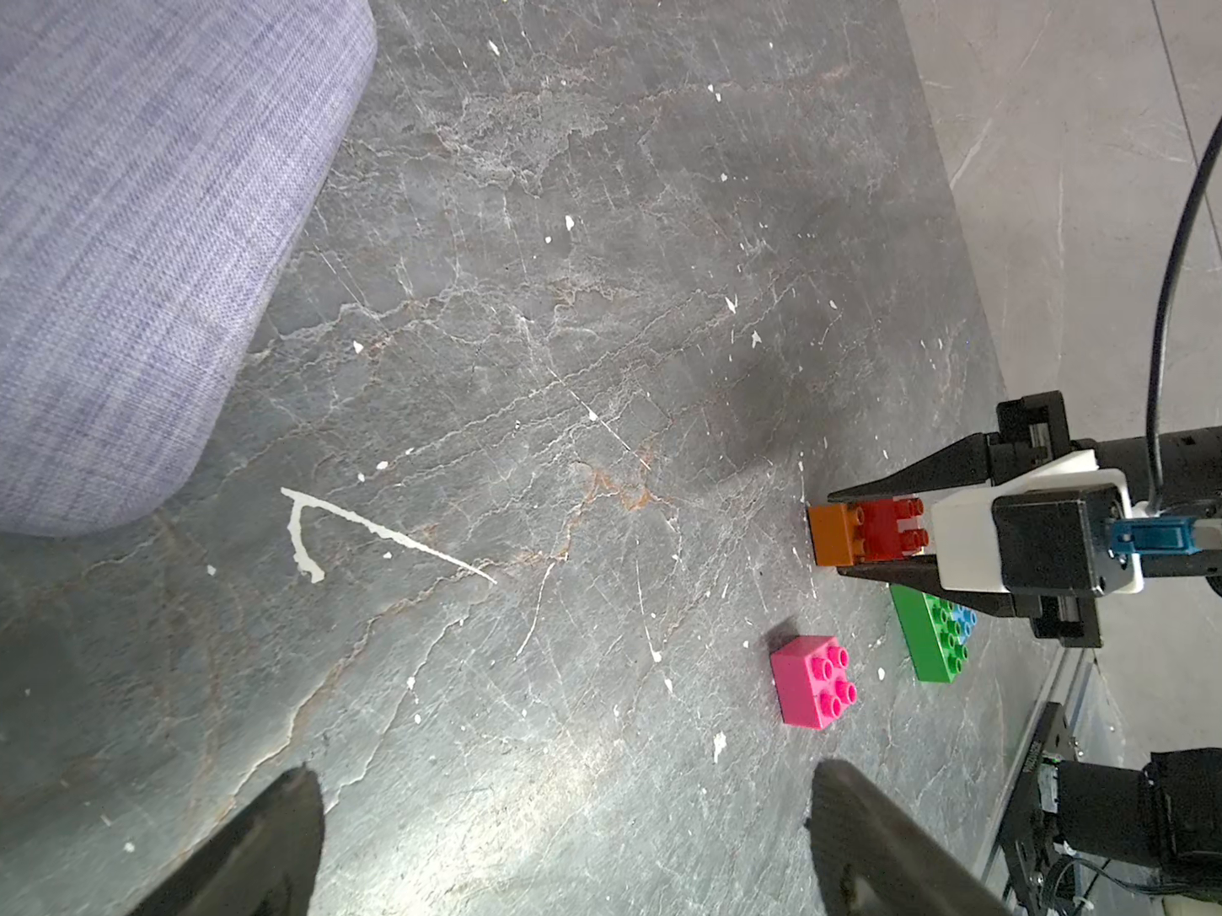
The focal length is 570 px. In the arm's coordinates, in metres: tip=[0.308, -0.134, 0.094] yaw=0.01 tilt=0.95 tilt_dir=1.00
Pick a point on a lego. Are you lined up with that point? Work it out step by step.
Lego: pixel (807, 665)
Where the gripper would land if lowered straight down: (390, 747)
Error right in the picture ≈ 0.189 m
Error up in the picture ≈ 0.019 m
Picture right, in the arm's axes = (cos(yaw), sin(yaw)) = (cos(0.01), sin(0.01)) = (1.000, 0.010)
Picture up, in the arm's axes = (-sin(yaw), cos(yaw)) = (-0.010, 1.000)
Move = error right · picture right + error up · picture up = 0.189 · (1.000, 0.010) + 0.019 · (-0.010, 1.000) = (0.189, 0.021) m
New position = tip + move = (0.308, -0.134) + (0.189, 0.021) = (0.497, -0.113) m
Length of the move = √(0.189² + 0.021²) = 0.190 m
Lined up (within 0.02 m)? 0.190 ≥ 0.02, so no
